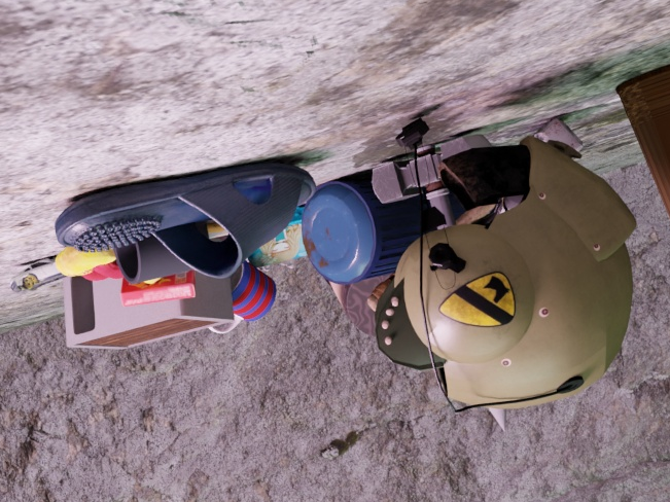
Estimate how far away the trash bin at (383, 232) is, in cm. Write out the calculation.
Edge pixels: (306, 252), (461, 207)
Physical size across the line of sight ≈ 21.0 cm
Size in pixels = sqrt((461 - 306)^2 + (252 - 207)^2) = 161 px
Focal length ≈ 940 px
Distance = focal length * physical size / size in pixels = 940 * 21.0 / 161 = 122.6 cm
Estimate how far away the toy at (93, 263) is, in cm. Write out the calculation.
Edge pixels: (54, 261), (120, 266)
Physical size across the line of sight ≈ 7.8 cm
Size in pixels = sqrt((120 - 54)^2 + (266 - 261)^2) = 66 px
Distance = focal length * physical size / size in pixels = 940 * 7.8 / 66 = 111.1 cm
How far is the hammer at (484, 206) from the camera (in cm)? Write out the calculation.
Edge pixels: (361, 283), (607, 226)
Physical size across the line of sight ≈ 30.4 cm
Size in pixels = sqrt((607 - 361)^2 + (283 - 226)^2) = 253 px
Distance = focal length * physical size / size in pixels = 940 * 30.4 / 253 = 112.9 cm
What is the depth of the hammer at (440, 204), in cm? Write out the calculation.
Edge pixels: (467, 135), (403, 365)
Physical size across the line of sight ≈ 26.5 cm
Size in pixels = sqrt((467 - 403)^2 + (365 - 135)^2) = 239 px
Distance = focal length * physical size / size in pixels = 940 * 26.5 / 239 = 104.2 cm
